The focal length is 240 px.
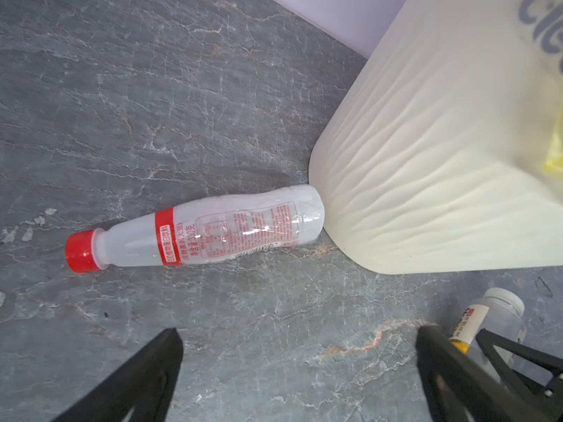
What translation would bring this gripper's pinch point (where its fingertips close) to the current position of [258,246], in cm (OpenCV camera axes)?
(-2.4, -2.0, 11.9)

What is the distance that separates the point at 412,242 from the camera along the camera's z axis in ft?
0.652

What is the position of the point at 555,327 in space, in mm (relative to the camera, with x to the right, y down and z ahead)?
(474, 189, 386)

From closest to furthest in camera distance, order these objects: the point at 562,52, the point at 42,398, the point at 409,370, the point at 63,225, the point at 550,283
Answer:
the point at 562,52, the point at 42,398, the point at 63,225, the point at 409,370, the point at 550,283

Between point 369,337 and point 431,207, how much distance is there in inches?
6.76

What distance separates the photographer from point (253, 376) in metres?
0.221

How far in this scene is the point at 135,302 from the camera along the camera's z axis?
8.27 inches

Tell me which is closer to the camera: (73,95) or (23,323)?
(23,323)

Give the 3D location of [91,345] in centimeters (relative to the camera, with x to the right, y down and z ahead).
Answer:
(-14.6, 9.7, 19.3)

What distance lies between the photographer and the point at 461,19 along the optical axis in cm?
12.0

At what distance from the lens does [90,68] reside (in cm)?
25.8

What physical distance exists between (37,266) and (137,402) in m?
0.187

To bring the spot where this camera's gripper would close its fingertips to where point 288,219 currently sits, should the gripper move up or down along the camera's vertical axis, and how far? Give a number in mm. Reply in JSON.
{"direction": "up", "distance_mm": 43}

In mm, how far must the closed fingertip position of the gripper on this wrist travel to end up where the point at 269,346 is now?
156

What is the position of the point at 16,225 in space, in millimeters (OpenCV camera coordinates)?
(-209, 11, 200)

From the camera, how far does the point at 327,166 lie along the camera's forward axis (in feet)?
0.874

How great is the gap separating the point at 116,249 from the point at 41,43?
225 millimetres

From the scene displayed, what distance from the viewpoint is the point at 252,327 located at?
0.233 meters

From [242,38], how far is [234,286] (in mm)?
319

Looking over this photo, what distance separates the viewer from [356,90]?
0.713ft

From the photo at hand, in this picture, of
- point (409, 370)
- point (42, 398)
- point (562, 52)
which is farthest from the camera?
point (409, 370)

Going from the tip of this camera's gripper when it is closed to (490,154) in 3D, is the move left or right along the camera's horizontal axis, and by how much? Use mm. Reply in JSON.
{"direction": "right", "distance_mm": 110}

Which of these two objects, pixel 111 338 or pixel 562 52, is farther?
pixel 111 338

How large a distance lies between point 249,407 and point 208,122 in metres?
0.275

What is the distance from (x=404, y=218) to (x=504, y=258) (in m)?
0.067

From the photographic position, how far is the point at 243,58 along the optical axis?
1.085 ft
